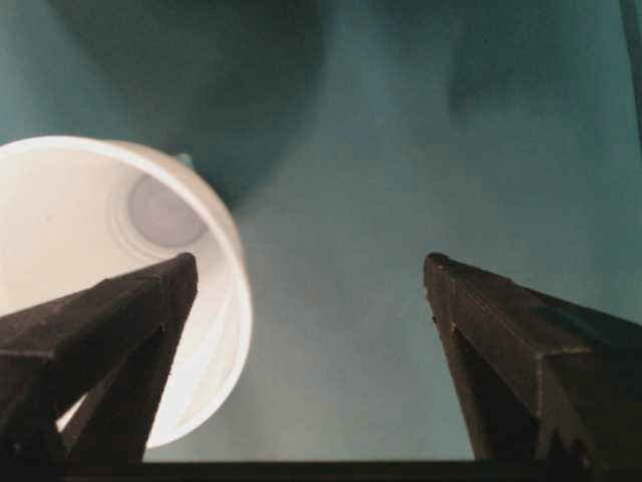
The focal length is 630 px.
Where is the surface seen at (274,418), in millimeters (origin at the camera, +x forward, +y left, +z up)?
(247, 23, -58)

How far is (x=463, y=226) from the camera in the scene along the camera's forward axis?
21.7 centimetres

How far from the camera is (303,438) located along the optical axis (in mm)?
250

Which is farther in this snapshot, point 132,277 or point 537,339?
point 132,277

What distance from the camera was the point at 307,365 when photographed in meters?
0.24

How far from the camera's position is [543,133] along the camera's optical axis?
0.20m

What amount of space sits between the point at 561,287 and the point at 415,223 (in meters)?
0.06

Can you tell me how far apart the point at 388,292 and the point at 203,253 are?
0.07m

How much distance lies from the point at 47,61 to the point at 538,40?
157mm

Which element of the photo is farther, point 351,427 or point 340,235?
point 351,427

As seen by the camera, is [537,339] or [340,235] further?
[340,235]

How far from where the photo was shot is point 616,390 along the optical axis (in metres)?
0.06

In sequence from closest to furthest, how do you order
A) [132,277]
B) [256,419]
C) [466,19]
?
[132,277] → [466,19] → [256,419]

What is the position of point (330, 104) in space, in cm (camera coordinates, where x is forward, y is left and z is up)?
(20.3, 0.1, 5.4)

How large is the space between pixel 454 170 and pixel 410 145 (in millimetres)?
17

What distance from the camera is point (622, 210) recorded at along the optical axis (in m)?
0.21

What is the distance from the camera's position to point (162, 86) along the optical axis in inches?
7.98

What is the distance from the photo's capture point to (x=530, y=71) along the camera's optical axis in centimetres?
19.8

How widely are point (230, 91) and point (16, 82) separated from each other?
70 mm

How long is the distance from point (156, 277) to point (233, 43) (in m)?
0.12

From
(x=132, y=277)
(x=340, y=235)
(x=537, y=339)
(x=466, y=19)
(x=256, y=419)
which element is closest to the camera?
(x=537, y=339)

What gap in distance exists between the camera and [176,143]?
0.686ft

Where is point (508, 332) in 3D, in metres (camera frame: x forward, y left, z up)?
(0.079, -0.022, -0.008)
